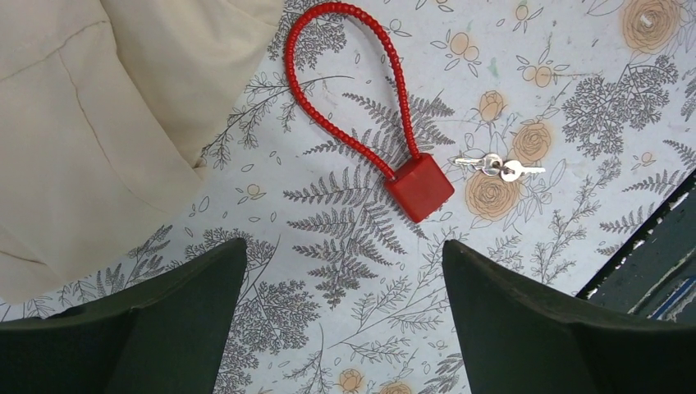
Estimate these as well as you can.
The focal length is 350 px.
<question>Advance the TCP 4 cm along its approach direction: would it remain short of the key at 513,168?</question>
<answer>yes</answer>
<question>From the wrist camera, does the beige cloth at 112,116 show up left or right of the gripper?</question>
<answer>Left, I think.</answer>
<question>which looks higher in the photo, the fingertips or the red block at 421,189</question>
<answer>The red block at 421,189 is higher in the photo.</answer>
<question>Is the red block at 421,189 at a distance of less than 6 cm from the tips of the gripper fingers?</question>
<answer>no</answer>
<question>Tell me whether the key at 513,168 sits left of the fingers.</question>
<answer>no</answer>
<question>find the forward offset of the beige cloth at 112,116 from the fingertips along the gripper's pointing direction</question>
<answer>Estimated 4.4 cm.</answer>
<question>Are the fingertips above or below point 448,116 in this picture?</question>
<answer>In the picture, the fingertips are below point 448,116.</answer>
